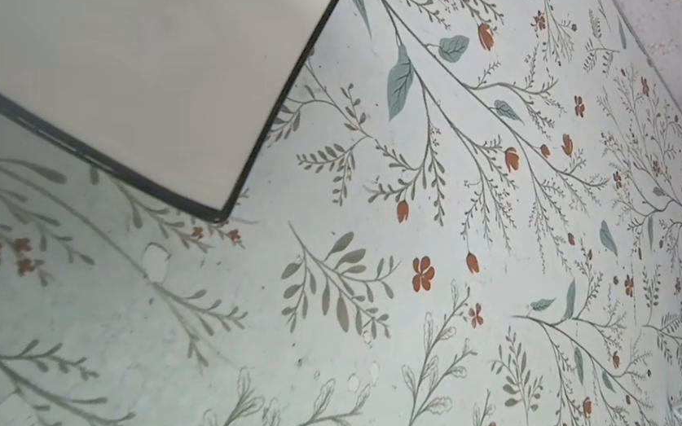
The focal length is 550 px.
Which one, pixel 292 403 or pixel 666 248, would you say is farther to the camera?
pixel 666 248

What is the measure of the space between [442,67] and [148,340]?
0.191 meters

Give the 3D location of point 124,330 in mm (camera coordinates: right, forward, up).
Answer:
(-65, 196, -33)

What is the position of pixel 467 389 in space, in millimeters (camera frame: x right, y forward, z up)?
(67, 285, -85)

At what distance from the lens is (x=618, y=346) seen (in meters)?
0.388

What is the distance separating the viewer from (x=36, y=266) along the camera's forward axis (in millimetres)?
184

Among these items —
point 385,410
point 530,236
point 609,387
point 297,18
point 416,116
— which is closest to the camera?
point 297,18

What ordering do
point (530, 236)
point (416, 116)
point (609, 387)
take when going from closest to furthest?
point (416, 116), point (530, 236), point (609, 387)

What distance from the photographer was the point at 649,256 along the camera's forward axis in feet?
1.441

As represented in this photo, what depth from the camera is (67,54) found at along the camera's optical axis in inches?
6.78

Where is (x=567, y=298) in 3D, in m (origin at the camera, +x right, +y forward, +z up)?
(0.153, 0.352, -0.054)

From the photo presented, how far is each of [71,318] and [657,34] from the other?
58.0cm

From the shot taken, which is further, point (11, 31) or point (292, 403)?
point (292, 403)

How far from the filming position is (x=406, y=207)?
272mm

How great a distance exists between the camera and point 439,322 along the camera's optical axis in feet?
0.910

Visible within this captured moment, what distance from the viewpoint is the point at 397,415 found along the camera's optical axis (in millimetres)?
256

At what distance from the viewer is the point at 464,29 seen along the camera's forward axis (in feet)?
1.031

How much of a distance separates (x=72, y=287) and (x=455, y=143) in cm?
18.9

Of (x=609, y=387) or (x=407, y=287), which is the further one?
(x=609, y=387)

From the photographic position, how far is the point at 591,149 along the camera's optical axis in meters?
0.396

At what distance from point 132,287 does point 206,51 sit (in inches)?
2.98

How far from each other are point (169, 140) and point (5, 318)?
0.062 metres

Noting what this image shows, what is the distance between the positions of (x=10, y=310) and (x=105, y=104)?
0.196 ft
